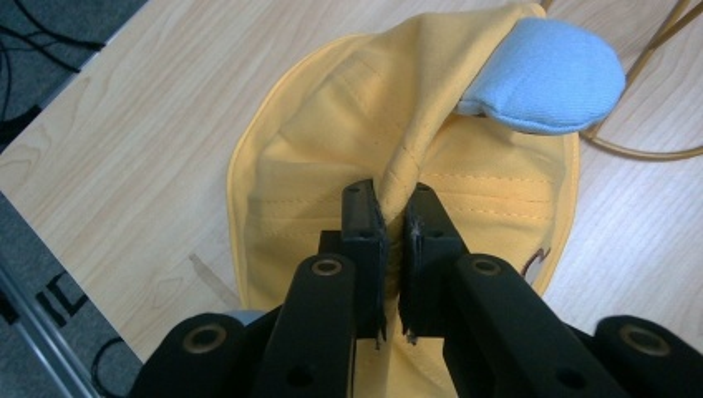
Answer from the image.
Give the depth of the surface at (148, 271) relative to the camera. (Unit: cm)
27.8 cm.
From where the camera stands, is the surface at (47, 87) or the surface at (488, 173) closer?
The surface at (488, 173).
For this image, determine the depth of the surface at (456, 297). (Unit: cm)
6.9 cm.
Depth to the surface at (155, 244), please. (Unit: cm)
28.0 cm.
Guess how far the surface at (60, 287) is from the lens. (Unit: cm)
96.5 cm.
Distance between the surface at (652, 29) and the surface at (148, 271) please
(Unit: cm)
41.4 cm.
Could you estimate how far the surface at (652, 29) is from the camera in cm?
25.7 cm.
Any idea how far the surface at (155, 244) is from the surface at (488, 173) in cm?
25.7 cm.
